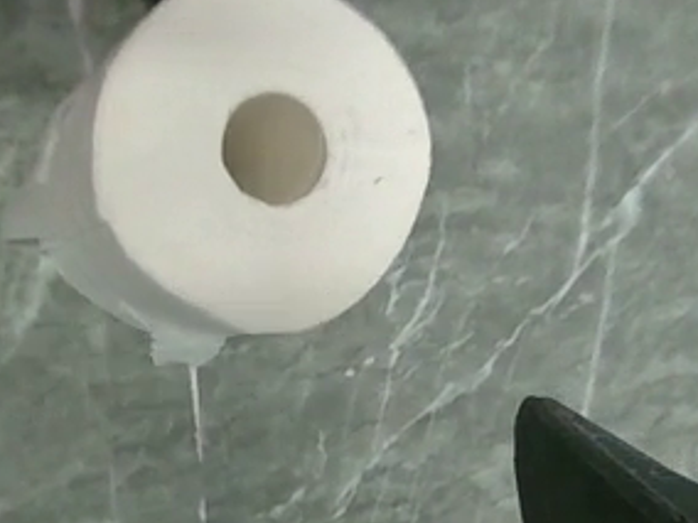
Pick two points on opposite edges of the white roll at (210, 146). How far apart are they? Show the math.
True span ≈ 10.5 cm
Endpoints: (109, 62), (375, 284)
Span in the image = √((375 − 109)² + (284 − 62)²) = 346 px
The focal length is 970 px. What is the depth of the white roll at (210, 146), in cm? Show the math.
Distance = focal length × true span ÷ span in the image = 970 × 10.5 ÷ 346 = 29.4 cm
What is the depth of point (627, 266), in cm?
47.4
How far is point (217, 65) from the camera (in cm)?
28.6
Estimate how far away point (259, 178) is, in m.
0.30
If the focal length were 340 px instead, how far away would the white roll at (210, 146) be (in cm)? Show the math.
Distance = focal length × true span ÷ span in the image = 340 × 10.5 ÷ 346 = 10.3 cm
